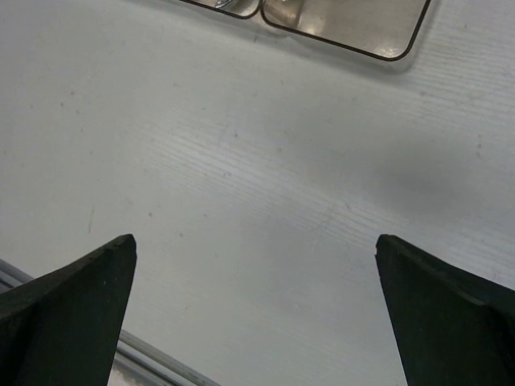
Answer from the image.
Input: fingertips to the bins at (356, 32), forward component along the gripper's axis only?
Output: The remaining forward travel before the fingers are even with the bins at (356, 32) is 5.9 in.
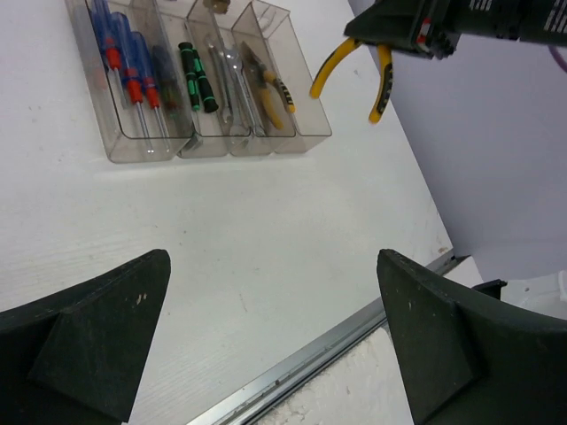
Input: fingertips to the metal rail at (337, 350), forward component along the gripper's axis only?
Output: The remaining forward travel before the fingers are even with the metal rail at (337, 350) is 3.1 in.
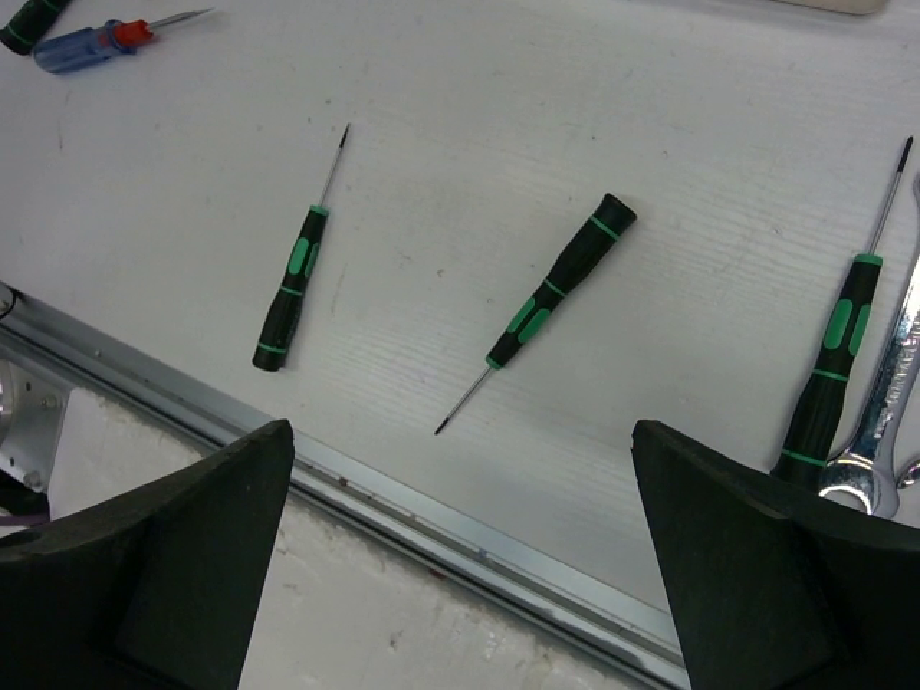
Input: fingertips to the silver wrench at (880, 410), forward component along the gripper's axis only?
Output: The remaining forward travel before the fingers are even with the silver wrench at (880, 410) is 1.9 in.
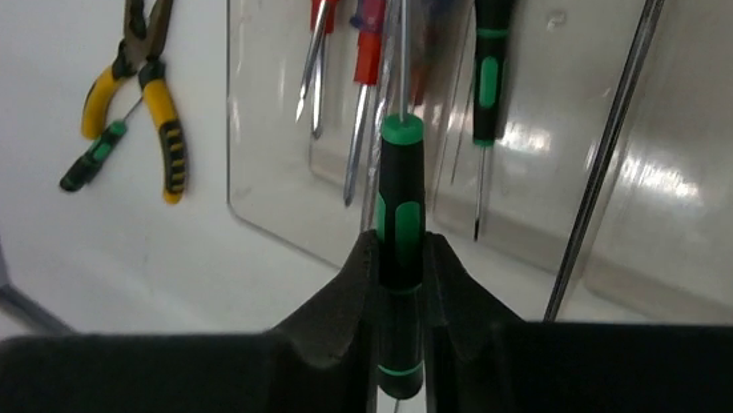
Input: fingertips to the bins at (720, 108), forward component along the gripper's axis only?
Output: The remaining forward travel before the fingers are even with the bins at (720, 108) is 2.3 in.
